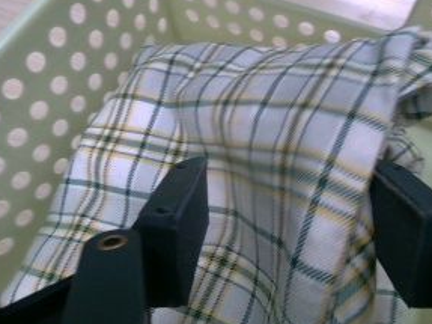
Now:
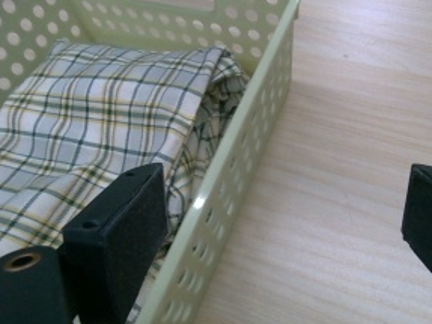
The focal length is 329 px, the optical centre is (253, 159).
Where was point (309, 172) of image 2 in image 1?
out of view
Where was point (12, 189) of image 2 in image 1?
hidden
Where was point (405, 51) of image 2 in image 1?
out of view
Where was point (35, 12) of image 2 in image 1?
out of view
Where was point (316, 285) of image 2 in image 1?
out of view
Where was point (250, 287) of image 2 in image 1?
out of view
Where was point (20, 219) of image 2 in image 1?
out of view
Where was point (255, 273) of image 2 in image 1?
out of view
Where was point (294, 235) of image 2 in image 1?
out of view
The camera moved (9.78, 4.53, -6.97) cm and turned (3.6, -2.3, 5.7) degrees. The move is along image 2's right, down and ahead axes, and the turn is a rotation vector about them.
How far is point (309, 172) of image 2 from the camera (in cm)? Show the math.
Same point in image 1: out of view, so can't triangulate
Depth by eye ≈ 22.1 cm
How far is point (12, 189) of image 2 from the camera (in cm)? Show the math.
Same point in image 1: hidden, so can't triangulate
Depth by eye ≈ 19.2 cm
